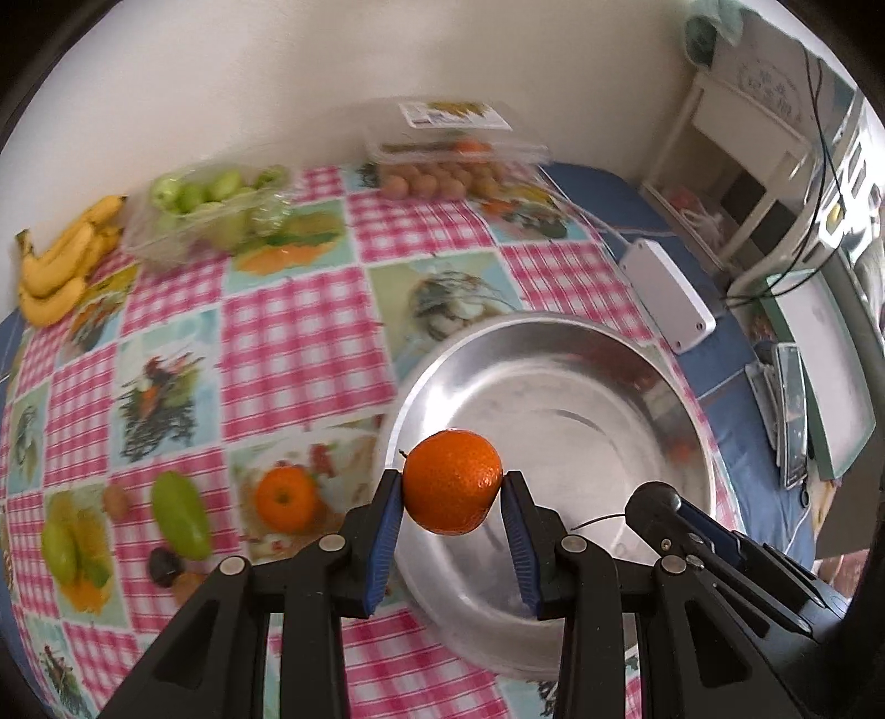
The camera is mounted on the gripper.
Query: A crop window is centered on the orange at [453, 475]. To re-center it on the green mango at [176, 505], which way should it slide, left or right?
Result: left
Query: If a vertical line swept across the image from left to right, which would it hit last: the green mango at [176, 505] or the orange at [453, 475]?
Result: the orange
